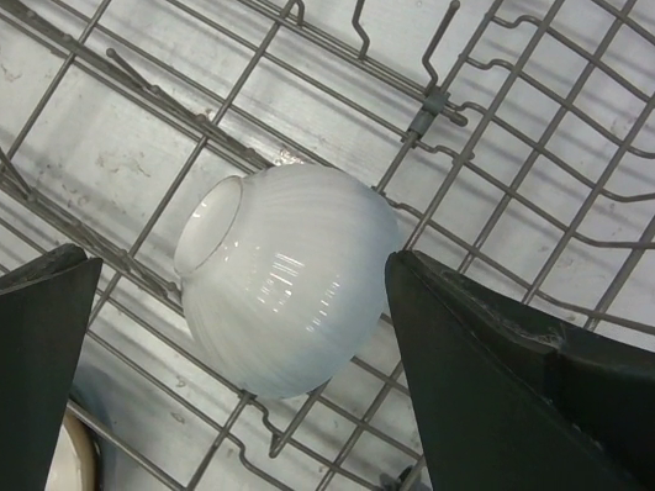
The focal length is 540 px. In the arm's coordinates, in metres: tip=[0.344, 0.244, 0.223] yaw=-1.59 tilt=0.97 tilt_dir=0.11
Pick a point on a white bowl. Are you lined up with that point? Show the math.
White bowl: at (286, 243)
Where the gripper would land if it went straight down: (273, 252)
Gap right in the image ≈ 0.006 m
Gap up in the image ≈ 0.004 m
Image right, in the arm's axes = (cos(yaw), sin(yaw)) = (cos(-1.59), sin(-1.59)) = (-0.019, -1.000)
Image up, in the arm's axes = (-sin(yaw), cos(yaw)) = (1.000, -0.019)
Move = gap right × image right + gap up × image up = 0.006 × (-0.019, -1.000) + 0.004 × (1.000, -0.019) = (0.004, -0.006) m
New position = tip + move = (0.344, 0.244) + (0.004, -0.006) = (0.348, 0.238) m
Length of the move = √(0.004² + (-0.006)²) = 0.007 m
Lined up (within 0.02 m)? 0.007 < 0.02, so yes
